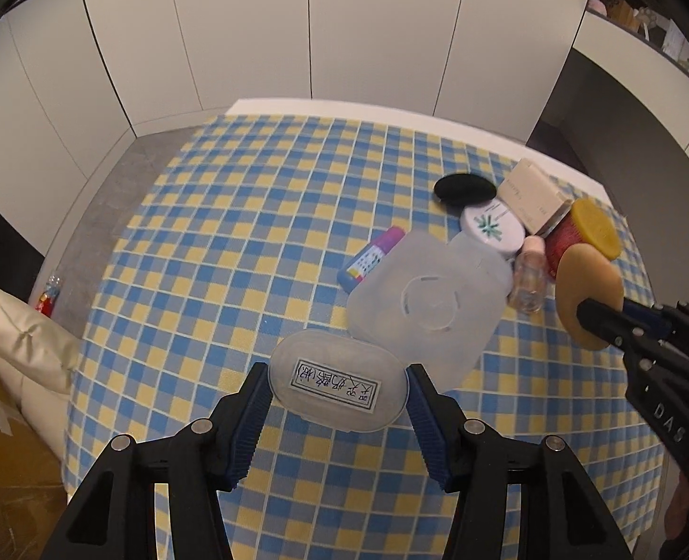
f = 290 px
nearest pick (the checkered table seen at (x=243, y=224), the point at (x=115, y=393)) = The point at (x=115, y=393)
sensor-to-point at (x=175, y=332) distance = 16.9 cm
measured depth of the point at (x=245, y=519) = 11.7 cm
